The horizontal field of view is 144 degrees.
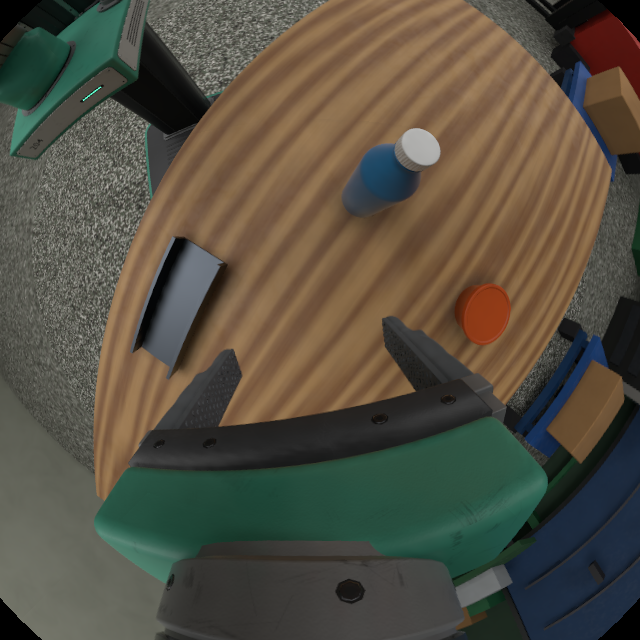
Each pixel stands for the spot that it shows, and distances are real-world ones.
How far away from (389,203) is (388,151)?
0.196 feet

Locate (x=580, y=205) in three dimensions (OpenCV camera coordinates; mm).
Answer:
(634, -279, 340)

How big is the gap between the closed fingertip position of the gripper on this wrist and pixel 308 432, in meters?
0.12

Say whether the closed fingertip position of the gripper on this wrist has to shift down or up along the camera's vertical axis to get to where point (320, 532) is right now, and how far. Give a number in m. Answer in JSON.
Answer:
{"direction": "down", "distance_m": 0.017}

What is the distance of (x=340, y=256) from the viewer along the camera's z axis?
1.217 feet

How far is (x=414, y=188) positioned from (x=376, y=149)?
0.05m

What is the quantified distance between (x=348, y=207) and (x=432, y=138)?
0.646 feet

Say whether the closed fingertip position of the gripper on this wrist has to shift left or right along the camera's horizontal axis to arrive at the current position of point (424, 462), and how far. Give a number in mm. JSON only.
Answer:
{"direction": "right", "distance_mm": 30}

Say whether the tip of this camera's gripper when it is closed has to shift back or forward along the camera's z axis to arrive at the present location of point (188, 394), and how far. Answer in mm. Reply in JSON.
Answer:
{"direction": "back", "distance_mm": 64}

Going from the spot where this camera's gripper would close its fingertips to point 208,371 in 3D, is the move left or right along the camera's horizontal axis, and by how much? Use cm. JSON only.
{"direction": "left", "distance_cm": 6.1}

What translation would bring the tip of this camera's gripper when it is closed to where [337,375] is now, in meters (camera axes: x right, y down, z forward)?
(0.038, 0.073, 0.242)

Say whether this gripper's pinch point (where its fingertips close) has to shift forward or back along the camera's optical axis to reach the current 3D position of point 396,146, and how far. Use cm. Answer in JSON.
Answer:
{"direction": "back", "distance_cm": 3.9}

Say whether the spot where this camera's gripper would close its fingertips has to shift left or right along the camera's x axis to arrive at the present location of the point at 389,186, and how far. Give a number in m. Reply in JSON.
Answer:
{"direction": "right", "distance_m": 0.067}

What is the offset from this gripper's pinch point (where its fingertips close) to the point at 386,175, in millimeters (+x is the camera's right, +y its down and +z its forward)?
(62, -139, -3)

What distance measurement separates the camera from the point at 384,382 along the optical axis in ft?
1.43

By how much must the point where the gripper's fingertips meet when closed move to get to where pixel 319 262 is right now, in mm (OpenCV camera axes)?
(7, -106, 188)

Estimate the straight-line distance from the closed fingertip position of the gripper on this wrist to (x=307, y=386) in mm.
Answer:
264

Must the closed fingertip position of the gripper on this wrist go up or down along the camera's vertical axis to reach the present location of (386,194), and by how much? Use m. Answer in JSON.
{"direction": "up", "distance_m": 0.132}

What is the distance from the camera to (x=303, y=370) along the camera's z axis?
1.382 ft

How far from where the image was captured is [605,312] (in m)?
1.37
